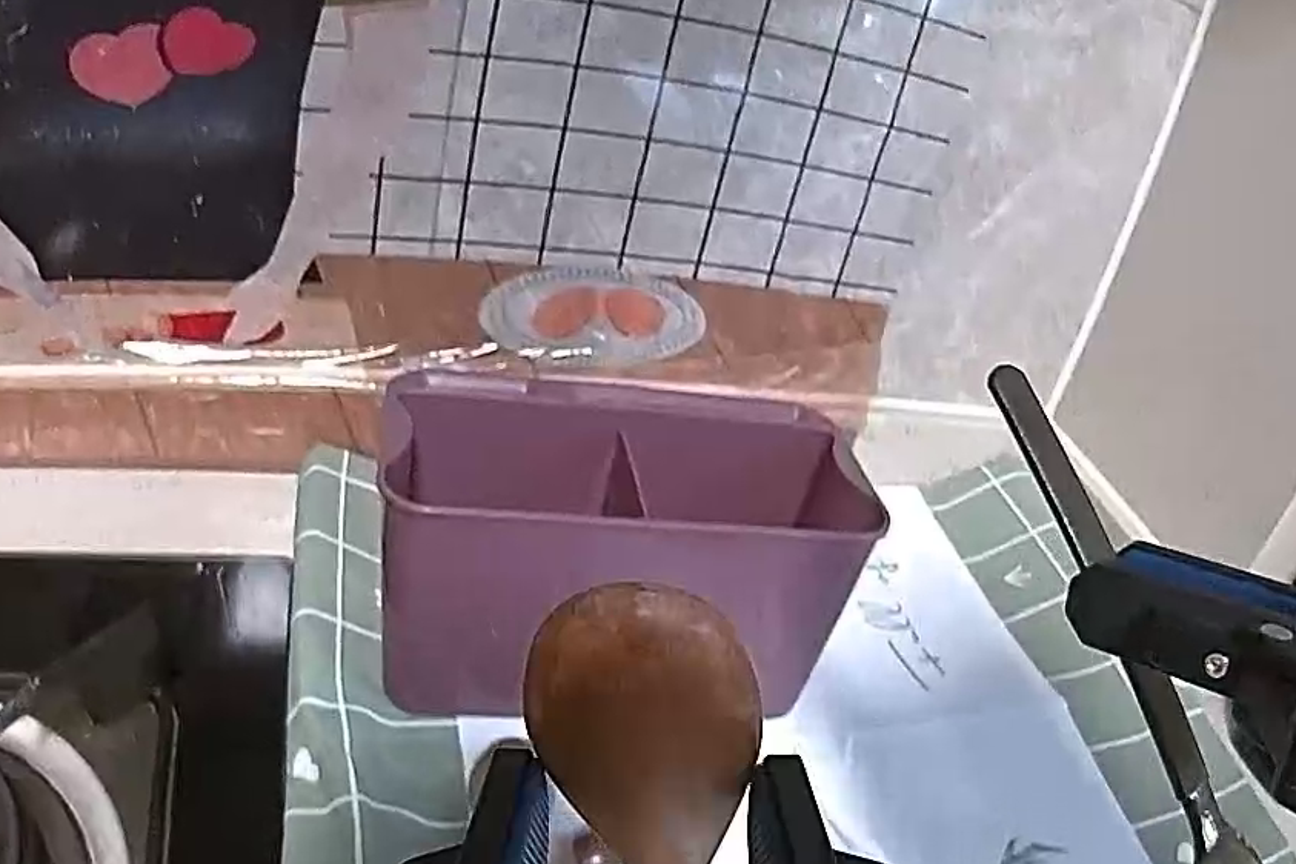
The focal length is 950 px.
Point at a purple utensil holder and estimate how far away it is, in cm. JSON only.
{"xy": [480, 551], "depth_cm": 32.1}
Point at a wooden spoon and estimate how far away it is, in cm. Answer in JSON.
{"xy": [641, 691], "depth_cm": 12.1}
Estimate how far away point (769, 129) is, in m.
0.428
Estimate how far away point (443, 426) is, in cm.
37.1
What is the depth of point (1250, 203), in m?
0.415
